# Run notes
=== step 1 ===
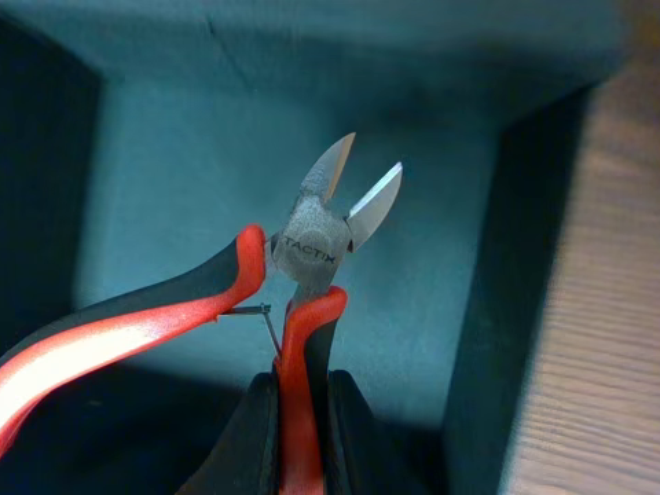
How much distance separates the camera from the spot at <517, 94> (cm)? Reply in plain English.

The depth is 16.3 centimetres.

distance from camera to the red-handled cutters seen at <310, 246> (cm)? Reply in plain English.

It's roughly 8.8 centimetres from the lens.

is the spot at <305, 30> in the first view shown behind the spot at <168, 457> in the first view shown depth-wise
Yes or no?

No

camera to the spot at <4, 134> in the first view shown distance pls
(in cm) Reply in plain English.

Roughly 15.5 centimetres.

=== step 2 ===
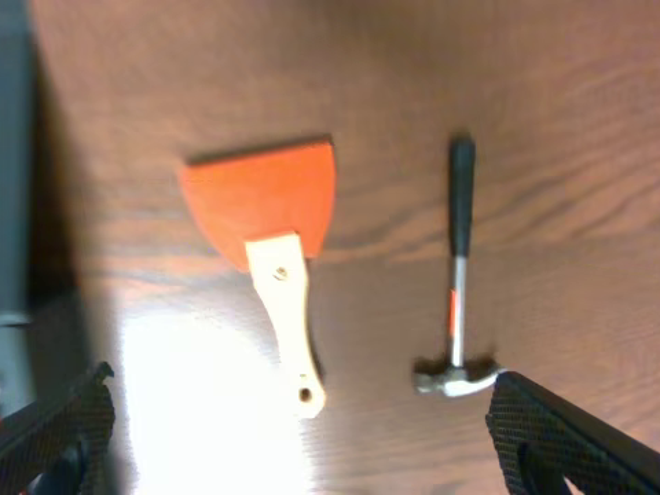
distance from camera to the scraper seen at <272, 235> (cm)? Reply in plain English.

About 29.3 centimetres.

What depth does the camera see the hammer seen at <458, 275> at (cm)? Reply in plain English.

Roughly 32.3 centimetres from the viewpoint.

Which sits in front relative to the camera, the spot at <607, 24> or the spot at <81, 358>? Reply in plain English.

The spot at <81, 358>, I think.

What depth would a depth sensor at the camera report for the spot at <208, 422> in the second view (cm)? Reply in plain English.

Close to 31.3 centimetres.

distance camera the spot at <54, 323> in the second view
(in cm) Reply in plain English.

I'd say 24.4 centimetres.

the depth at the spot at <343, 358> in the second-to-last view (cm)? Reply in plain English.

Maybe 22.0 centimetres.

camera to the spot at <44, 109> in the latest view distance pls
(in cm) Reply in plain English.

That's 26.7 centimetres.

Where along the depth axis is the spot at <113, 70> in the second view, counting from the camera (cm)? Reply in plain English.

I'd estimate 27.1 centimetres.

